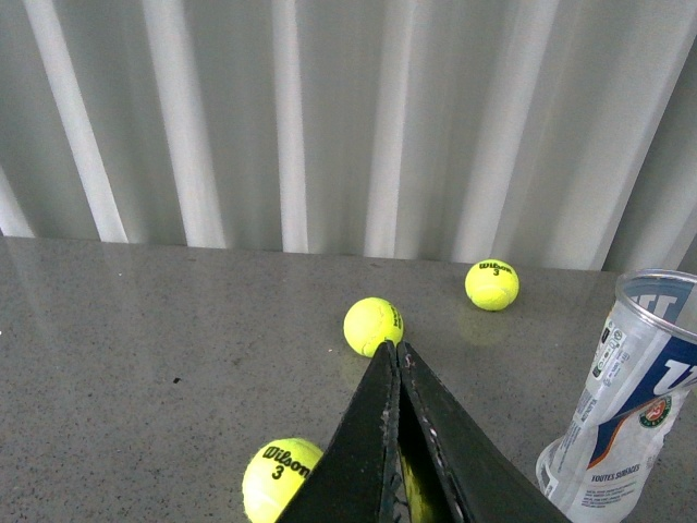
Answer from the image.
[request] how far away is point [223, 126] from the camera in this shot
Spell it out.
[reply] sixty centimetres
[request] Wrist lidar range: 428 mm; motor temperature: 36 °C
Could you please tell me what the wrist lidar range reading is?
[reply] The wrist lidar range reading is 428 mm.
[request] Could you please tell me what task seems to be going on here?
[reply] The gripper seems to be picking up tennis balls, perhaps to put them in the clear container.
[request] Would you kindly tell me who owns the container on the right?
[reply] I'm sorry, but I can't tell who owns the container from this photo.
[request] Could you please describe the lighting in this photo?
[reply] Soft and fairly even, slightly dim
